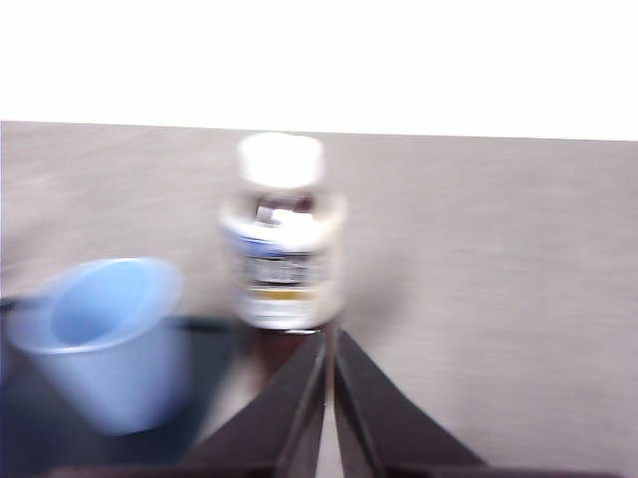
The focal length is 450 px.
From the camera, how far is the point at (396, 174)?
roughly 608 millimeters
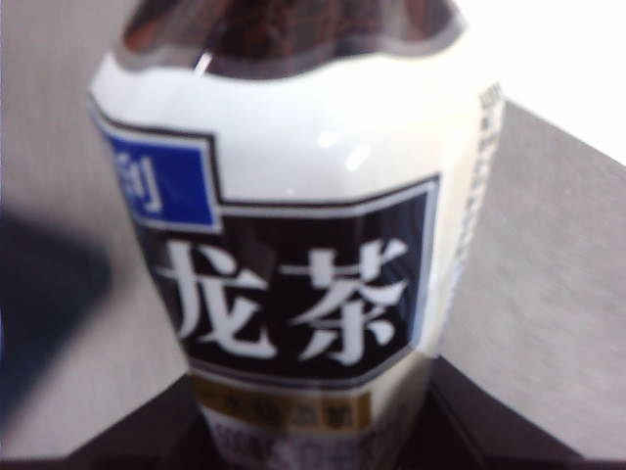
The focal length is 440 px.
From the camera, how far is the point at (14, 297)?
roughly 252 millimeters
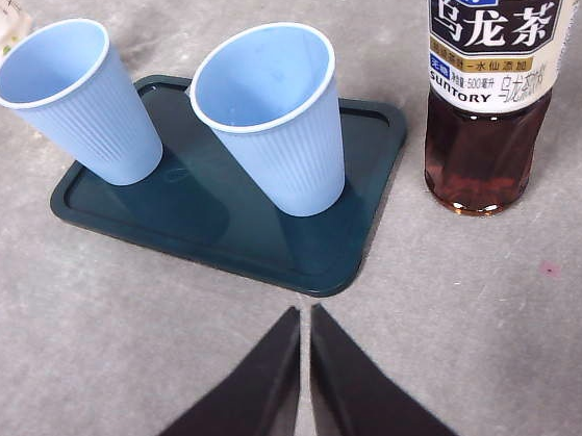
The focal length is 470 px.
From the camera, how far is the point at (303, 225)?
roughly 328 millimeters
